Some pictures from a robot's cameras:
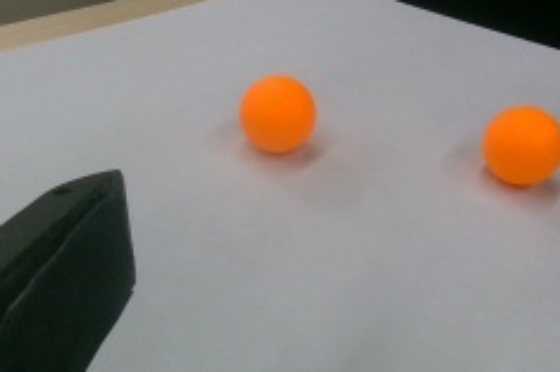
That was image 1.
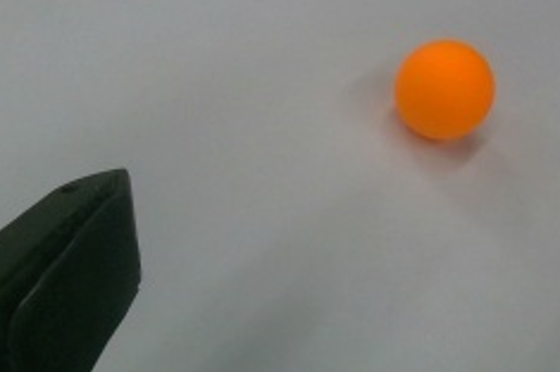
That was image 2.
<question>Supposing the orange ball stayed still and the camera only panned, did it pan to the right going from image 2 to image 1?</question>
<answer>Yes</answer>
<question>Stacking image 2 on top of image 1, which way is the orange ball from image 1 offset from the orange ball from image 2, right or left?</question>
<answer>Left</answer>
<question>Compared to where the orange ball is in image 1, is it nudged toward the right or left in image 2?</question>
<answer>Right</answer>
